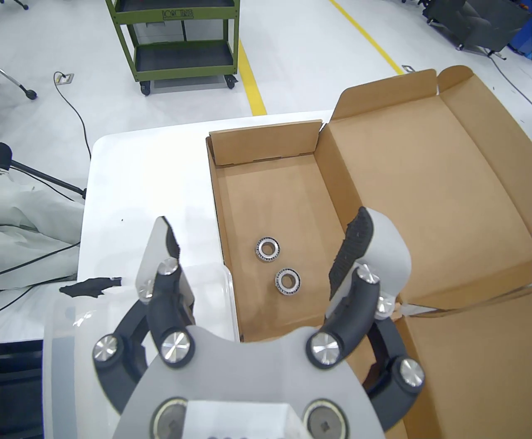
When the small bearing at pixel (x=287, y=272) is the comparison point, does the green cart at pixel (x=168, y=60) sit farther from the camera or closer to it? Farther
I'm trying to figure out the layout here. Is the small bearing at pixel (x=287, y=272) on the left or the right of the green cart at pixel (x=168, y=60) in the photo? Right
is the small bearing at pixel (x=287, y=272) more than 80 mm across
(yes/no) No
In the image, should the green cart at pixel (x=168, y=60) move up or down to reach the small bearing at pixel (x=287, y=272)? Down
